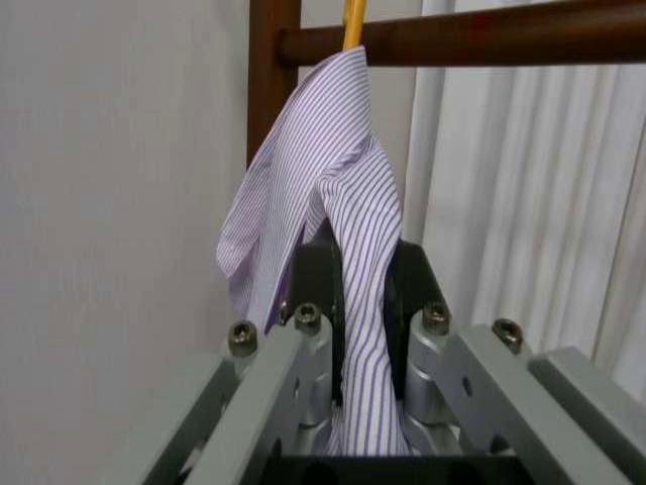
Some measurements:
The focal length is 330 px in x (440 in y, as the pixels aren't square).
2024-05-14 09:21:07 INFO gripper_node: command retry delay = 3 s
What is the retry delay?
The retry delay is 3 s.
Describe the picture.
A gripper reaches up around a hanging purple-and-white striped cloth, with a dark brown wooden frame, a pale wall and white curtains behind it.
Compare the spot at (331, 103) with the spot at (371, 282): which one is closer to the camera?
the spot at (371, 282)
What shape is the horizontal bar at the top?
It is a long, straight, rounded bar.
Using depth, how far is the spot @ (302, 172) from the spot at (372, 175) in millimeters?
approximately 31mm
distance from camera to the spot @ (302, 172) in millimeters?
approximately 142mm
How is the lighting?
The lighting is soft and somewhat dim, with no harsh shadows.
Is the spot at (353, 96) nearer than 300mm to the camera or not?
yes
